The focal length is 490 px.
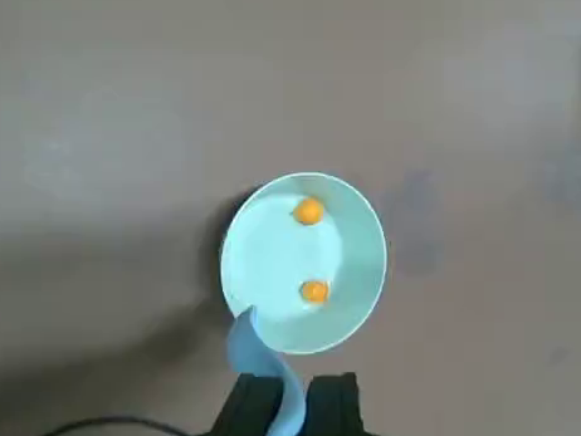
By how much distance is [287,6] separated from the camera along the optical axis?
354 mm

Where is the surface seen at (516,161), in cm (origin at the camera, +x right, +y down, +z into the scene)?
(21.5, -5.4, 45.2)

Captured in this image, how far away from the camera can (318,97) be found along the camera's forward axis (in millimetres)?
366

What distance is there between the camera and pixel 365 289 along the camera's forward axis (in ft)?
1.133

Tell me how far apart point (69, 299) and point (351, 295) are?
18.5 centimetres

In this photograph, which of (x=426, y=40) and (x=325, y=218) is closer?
(x=325, y=218)

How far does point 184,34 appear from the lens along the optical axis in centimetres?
32.6

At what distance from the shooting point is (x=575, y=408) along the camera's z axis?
504 mm

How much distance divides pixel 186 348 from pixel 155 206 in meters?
0.098

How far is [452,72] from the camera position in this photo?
1.367 feet

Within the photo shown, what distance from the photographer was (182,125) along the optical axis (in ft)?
1.072

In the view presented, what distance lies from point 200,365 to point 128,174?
13.6 cm

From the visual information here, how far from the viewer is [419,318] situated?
0.411 metres

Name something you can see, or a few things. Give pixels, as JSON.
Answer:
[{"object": "blue spoon", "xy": [283, 434]}]

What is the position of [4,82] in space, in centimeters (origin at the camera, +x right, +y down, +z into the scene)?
(-15.9, -7.5, 28.7)

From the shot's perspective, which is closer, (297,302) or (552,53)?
(297,302)

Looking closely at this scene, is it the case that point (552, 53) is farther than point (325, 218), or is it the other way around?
point (552, 53)

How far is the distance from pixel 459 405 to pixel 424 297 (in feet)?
0.379
